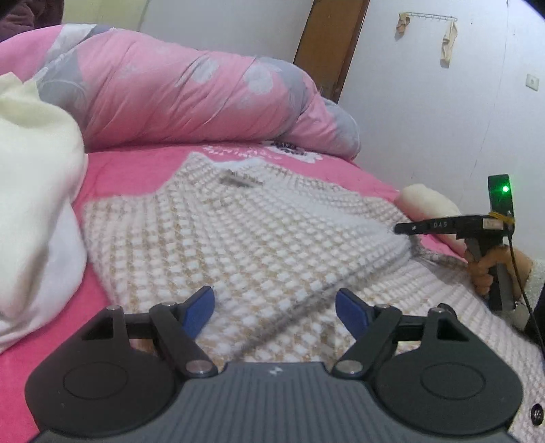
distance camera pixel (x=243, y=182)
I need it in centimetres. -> 33.6 centimetres
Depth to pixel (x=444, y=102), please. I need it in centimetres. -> 116.0 centimetres
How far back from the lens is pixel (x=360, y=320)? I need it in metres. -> 0.105 metres
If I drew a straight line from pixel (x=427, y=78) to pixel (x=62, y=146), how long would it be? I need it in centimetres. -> 184.8 centimetres
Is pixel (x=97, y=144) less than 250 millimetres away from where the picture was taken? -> no
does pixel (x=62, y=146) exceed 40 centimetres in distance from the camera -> no
